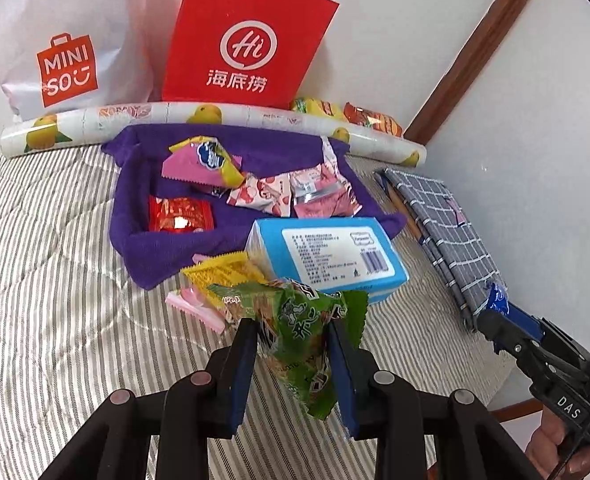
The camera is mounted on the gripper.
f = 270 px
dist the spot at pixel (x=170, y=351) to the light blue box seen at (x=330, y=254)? 16.6 centimeters
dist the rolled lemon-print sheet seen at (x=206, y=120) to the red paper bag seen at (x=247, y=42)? 13.6 centimeters
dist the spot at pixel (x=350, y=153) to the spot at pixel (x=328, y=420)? 47.9 centimeters
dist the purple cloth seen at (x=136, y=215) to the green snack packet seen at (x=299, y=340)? 20.3 centimeters
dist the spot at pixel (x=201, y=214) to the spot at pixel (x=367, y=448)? 29.0 centimeters
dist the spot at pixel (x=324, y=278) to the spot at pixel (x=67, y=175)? 34.0 centimeters
